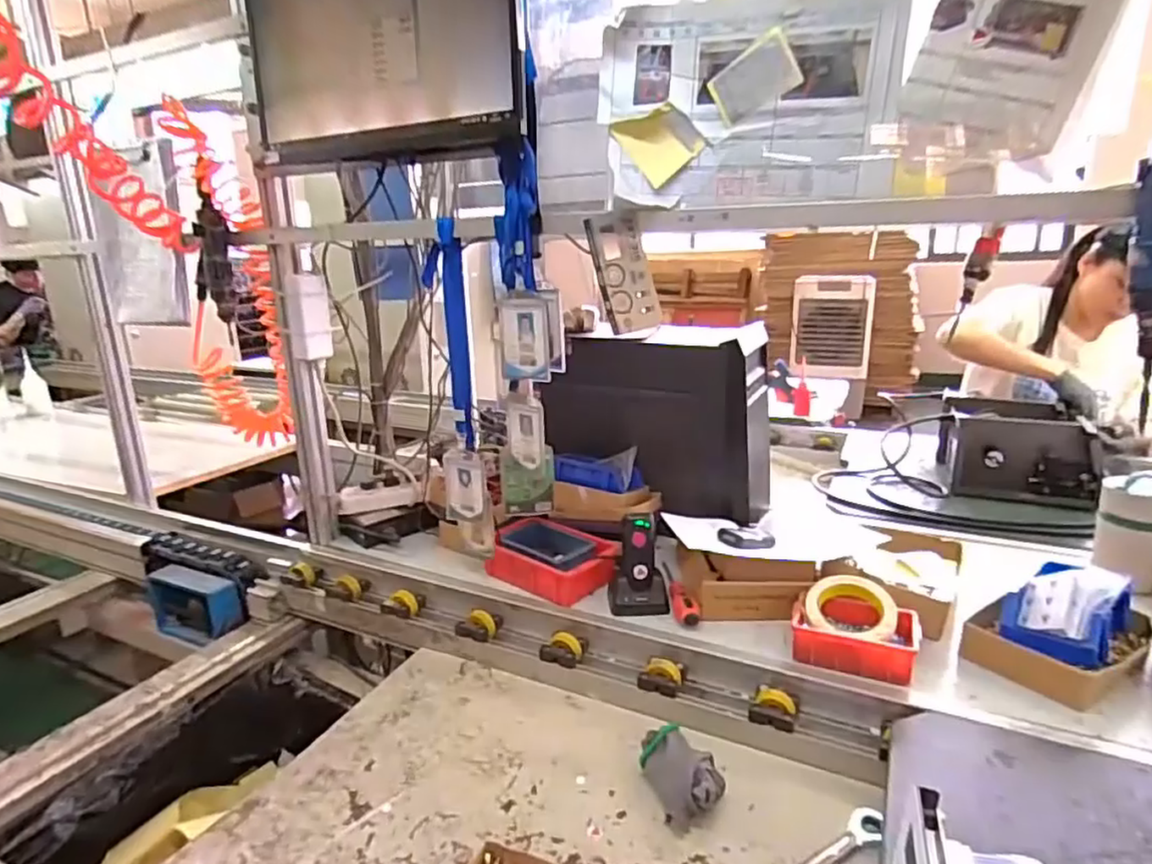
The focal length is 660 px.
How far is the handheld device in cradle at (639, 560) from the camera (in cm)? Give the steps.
Edge pixels: (631, 514), (641, 616)
Physical size ≈ 15.2 cm
Size in pixels = sqrt((641 - 631)^2 + (616 - 514)^2) = 102 px
Depth = focal length * physical size / size in pixels = 660 * 15.2 / 102 = 98.4 cm
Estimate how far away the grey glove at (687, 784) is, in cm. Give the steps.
Edge pixels: (658, 727), (704, 817)
Physical size ≈ 11.4 cm
Size in pixels = sqrt((704 - 658)^2 + (817 - 727)^2) = 101 px
Depth = focal length * physical size / size in pixels = 660 * 11.4 / 101 = 74.5 cm
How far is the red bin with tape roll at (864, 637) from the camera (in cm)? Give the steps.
Edge pixels: (793, 609), (921, 639)
Physical size ≈ 16.8 cm
Size in pixels = sqrt((921 - 793)^2 + (639 - 609)^2) = 131 px
Depth = focal length * physical size / size in pixels = 660 * 16.8 / 131 = 84.6 cm
